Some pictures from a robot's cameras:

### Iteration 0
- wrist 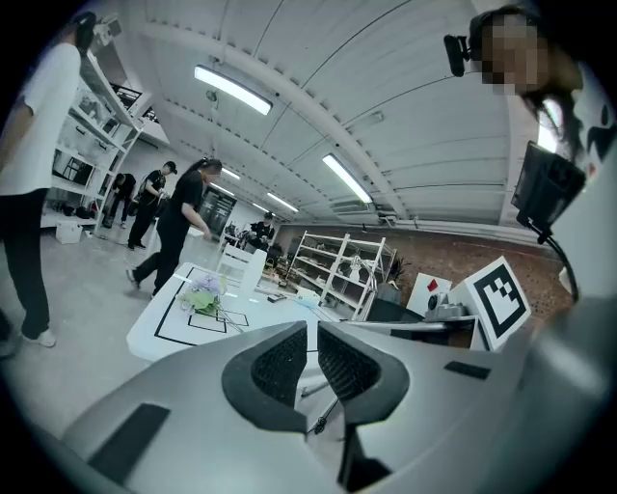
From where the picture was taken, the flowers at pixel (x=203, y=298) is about 1 ft away.
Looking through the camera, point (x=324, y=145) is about 7 ft away.
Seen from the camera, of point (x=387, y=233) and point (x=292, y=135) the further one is point (x=387, y=233).

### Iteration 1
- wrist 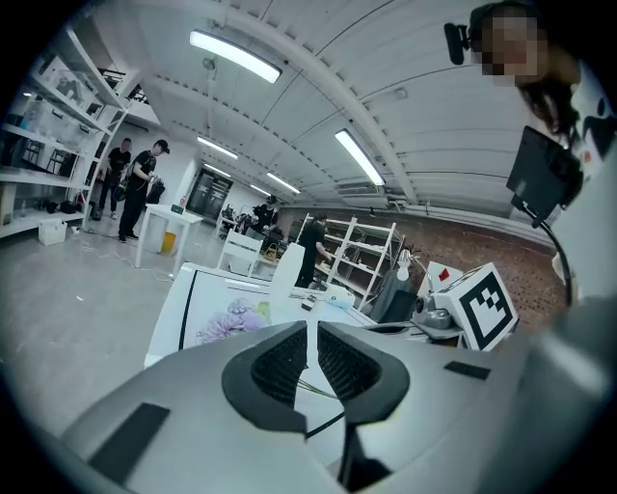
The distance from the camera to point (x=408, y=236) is 9 ft.
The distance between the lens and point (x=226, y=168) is 15 ft.

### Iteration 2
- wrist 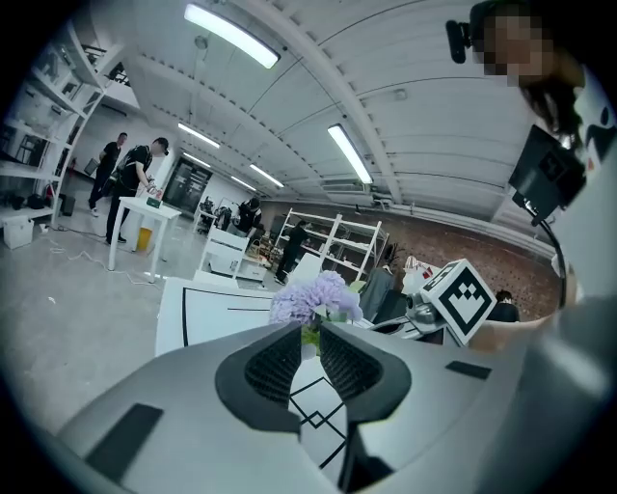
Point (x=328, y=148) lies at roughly 8 ft from the camera.
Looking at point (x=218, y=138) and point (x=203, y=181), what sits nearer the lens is point (x=218, y=138).

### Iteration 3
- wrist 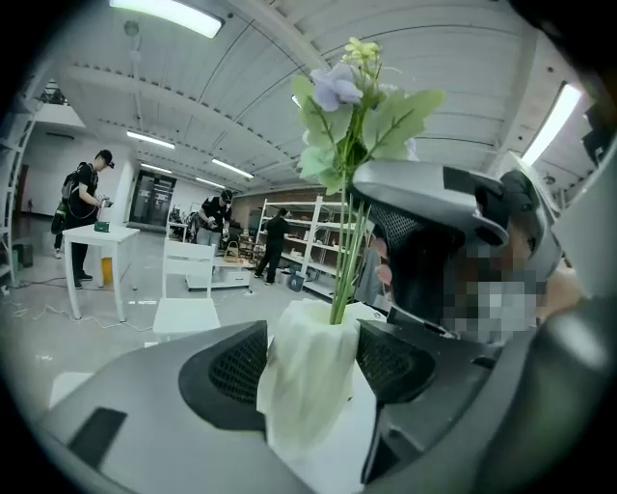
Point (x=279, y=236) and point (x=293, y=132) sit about 7 ft from each other.
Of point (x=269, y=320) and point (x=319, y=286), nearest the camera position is point (x=269, y=320).
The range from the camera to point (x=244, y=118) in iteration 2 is 7 ft.
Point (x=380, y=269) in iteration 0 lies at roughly 9 ft from the camera.
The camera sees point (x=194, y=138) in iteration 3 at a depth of 8 ft.
